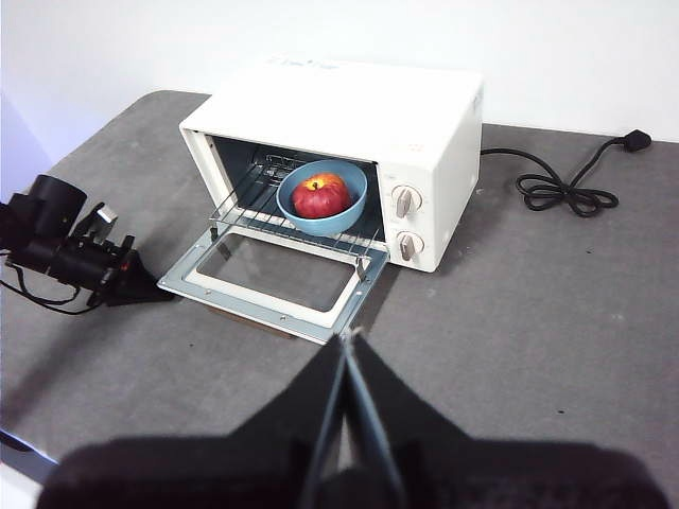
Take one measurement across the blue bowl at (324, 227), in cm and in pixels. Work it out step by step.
True size ≈ 10.3 cm
Edges: (321, 160), (321, 235)
Size in pixels = 235 − 160 = 75 px
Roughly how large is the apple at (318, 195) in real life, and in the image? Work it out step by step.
True size ≈ 7.0 cm
Edges: (293, 203), (346, 188)
Size in pixels = √((346 − 293)² + (203 − 188)²) = 55 px
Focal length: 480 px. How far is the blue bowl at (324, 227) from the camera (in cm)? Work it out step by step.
Distance from the camera = focal length × true size / size in pixels = 480 × 10.3 / 75 = 65.9 cm
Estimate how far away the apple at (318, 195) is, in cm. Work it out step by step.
Distance from the camera = focal length × true size / size in pixels = 480 × 7.0 / 55 = 61.1 cm
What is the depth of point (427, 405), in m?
0.089
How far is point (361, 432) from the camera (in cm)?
10.1
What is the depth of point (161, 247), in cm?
78.2
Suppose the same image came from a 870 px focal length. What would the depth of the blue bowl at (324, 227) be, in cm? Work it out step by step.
Distance from the camera = focal length × true size / size in pixels = 870 × 10.3 / 75 = 119.5 cm
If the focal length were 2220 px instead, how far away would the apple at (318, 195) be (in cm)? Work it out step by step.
Distance from the camera = focal length × true size / size in pixels = 2220 × 7.0 / 55 = 282.5 cm
